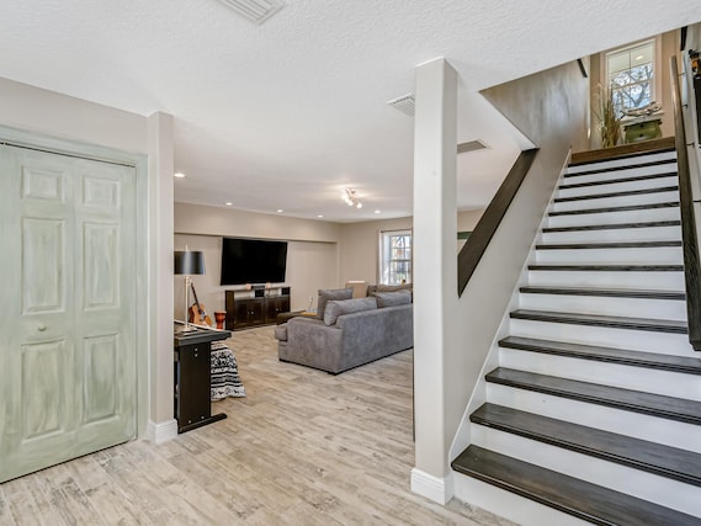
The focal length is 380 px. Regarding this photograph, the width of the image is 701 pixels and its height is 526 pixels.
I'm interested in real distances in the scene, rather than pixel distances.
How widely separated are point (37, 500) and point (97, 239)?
5.19 feet

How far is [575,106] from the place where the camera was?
16.5ft

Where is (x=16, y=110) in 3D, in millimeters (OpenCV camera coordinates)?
(-2057, -940, 2291)

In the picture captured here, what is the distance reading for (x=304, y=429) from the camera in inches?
119

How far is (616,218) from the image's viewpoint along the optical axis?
11.2 feet

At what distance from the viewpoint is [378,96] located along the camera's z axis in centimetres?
256

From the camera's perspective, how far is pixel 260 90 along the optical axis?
2464 millimetres

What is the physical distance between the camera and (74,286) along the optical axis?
251 cm

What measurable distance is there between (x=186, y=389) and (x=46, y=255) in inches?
53.3

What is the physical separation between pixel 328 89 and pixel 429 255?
1.30m

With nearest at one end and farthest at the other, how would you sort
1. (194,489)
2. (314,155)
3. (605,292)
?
(194,489) → (605,292) → (314,155)

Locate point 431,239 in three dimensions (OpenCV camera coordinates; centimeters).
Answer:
(44, -13, 204)

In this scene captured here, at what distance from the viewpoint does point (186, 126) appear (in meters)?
3.07

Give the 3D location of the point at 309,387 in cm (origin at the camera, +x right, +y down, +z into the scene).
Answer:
(-44, 134, 407)

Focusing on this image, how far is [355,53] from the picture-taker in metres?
2.03

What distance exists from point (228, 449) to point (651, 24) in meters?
3.47

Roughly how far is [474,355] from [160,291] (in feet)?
7.36

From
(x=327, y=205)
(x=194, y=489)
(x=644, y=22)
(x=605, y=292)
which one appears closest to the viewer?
(x=644, y=22)

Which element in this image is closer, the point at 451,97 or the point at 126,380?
the point at 451,97

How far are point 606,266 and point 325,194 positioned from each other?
408 cm

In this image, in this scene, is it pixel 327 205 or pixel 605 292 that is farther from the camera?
pixel 327 205

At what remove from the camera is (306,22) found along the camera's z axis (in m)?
1.77
